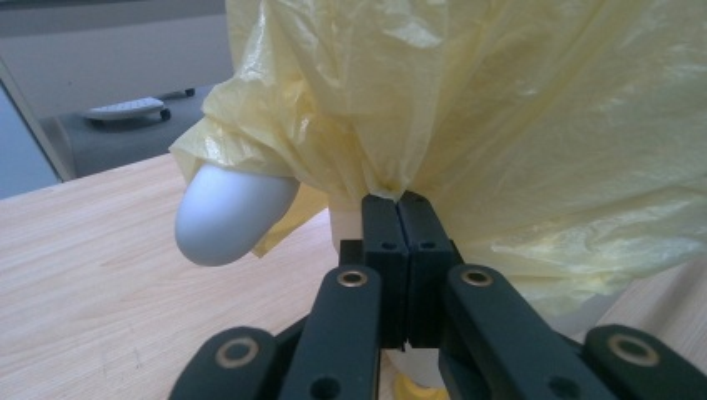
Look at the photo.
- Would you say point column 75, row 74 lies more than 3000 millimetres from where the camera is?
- no
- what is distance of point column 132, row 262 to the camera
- 343 millimetres
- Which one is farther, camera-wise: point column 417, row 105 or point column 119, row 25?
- point column 119, row 25
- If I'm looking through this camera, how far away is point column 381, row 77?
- 93 millimetres
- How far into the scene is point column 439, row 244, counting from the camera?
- 81 millimetres
